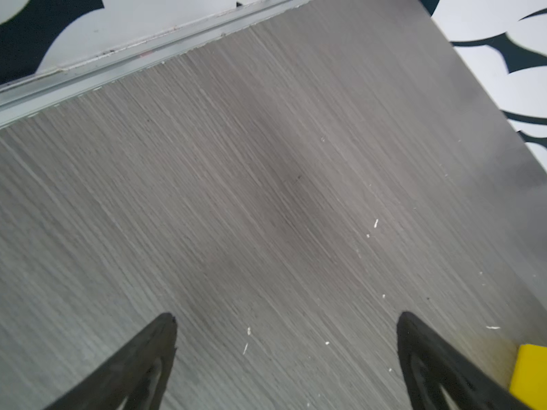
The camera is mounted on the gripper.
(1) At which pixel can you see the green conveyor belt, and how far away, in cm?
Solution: I'd need a view that shows the green conveyor belt, and this one doesn't.
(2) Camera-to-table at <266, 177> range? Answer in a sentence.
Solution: The table at <266, 177> lies at roughly 21.3 cm from the camera.
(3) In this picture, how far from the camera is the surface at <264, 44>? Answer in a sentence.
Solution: Looking through the camera, the surface at <264, 44> is about 26.3 cm away.
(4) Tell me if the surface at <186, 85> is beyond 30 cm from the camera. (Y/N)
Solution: N
